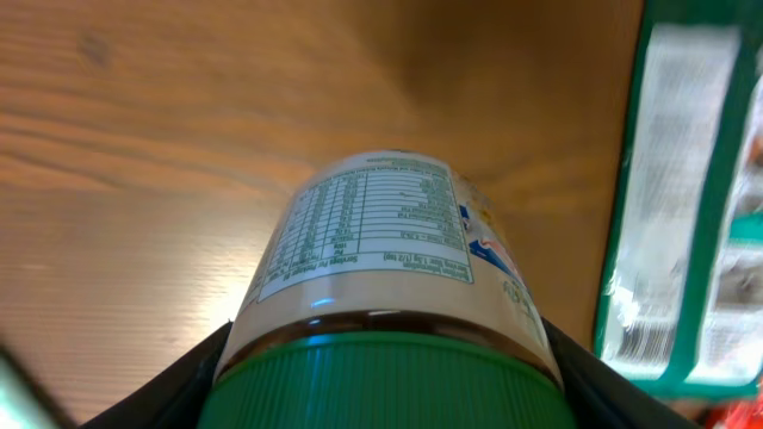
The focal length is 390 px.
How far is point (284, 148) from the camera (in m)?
0.25
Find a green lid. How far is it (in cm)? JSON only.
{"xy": [398, 380], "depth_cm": 5.0}
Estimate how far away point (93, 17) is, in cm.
22.6
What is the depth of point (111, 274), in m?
0.26
